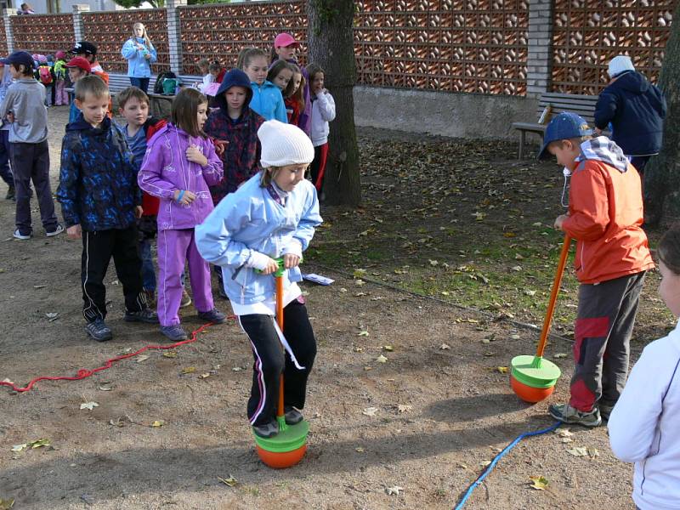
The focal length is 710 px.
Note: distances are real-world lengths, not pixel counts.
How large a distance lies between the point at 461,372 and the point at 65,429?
8.16 feet

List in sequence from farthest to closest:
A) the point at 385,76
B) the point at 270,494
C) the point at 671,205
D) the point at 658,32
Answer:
the point at 385,76 → the point at 658,32 → the point at 671,205 → the point at 270,494

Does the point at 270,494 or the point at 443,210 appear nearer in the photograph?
the point at 270,494

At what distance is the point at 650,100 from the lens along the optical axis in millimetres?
7543

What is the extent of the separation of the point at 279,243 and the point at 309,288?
113 inches

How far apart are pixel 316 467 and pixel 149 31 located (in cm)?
2137

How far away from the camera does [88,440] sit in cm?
403

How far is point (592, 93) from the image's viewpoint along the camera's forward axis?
12.5m

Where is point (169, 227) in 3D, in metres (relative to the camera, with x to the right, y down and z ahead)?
(-1.23, -0.20, 5.16)

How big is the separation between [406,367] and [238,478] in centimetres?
161

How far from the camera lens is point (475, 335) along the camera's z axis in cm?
534

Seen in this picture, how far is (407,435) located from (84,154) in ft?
9.82

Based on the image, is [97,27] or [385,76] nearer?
[385,76]

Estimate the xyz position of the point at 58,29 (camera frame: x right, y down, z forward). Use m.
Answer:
(-10.52, -8.42, 26.67)

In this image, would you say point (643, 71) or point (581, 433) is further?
point (643, 71)

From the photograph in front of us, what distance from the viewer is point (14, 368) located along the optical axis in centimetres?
501

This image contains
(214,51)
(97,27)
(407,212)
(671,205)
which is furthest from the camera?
(97,27)

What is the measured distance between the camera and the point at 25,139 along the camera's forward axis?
26.1ft

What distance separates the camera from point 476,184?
33.5ft

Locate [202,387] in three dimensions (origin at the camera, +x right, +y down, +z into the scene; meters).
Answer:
(-0.89, 0.86, 4.65)

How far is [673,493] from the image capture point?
2.09 metres

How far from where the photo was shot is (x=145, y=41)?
19.3 m

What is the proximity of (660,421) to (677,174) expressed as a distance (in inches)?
241
